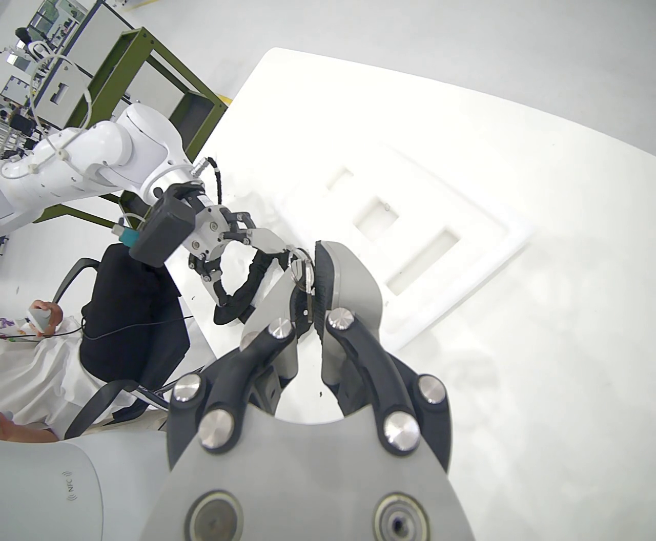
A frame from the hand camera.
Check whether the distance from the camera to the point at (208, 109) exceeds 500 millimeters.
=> Yes
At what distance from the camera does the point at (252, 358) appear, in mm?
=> 78 millimeters
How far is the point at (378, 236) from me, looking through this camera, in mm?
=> 333 millimeters
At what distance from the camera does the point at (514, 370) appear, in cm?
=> 25.2 centimeters
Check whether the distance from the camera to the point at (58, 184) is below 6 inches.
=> No
